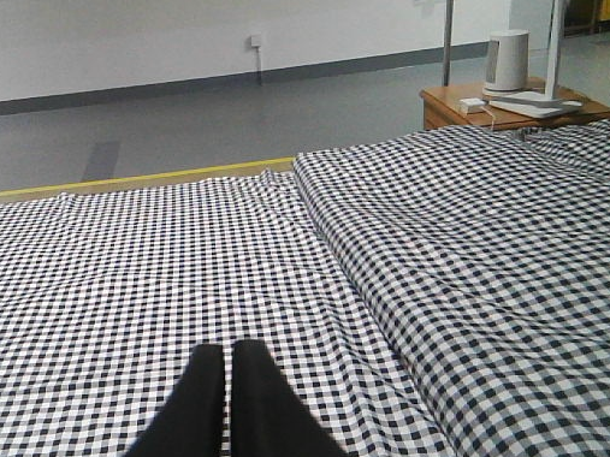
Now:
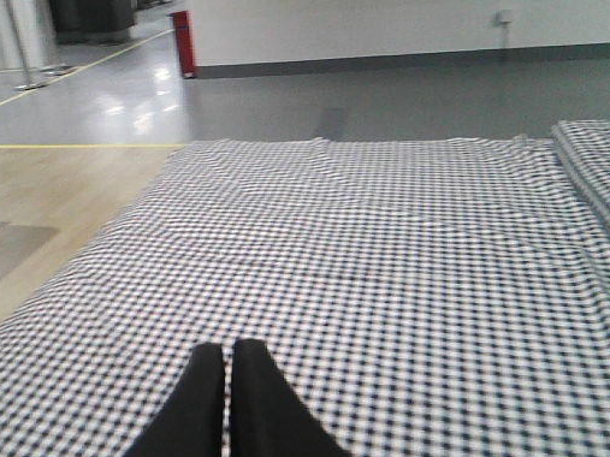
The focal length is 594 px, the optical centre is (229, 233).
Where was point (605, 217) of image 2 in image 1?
[343, 258]
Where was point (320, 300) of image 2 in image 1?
[44, 428]
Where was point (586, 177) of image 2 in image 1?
[324, 214]
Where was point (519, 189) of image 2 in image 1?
[266, 232]
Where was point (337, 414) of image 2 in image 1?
out of view
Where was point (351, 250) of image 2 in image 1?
[90, 342]
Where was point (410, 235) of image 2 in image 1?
[158, 308]
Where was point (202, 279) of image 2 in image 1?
out of view
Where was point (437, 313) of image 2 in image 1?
hidden
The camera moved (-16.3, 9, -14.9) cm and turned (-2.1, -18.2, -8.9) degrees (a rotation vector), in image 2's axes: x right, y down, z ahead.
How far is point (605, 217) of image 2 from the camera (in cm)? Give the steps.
In image 1: (343, 258)
Lens distortion: small
Corrected for the turn = (343, 258) rotated by (2.1, 18.2, 8.9) degrees = (553, 273)
Parallax in y = 273 - 217 = 56 px
Pixels from centre = 273 - 233 = 40 px
Depth = (focal length × move down - pixels from centre × move ahead) / parallax = (594 × 9 - 40 × (-14.9)) / 56 = (5346 - (-596)) / 56 = 5942 / 56 = 106.1 cm
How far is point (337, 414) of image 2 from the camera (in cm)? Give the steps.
In image 1: out of view, so can't triangulate
Depth by eye ≈ 72.4 cm
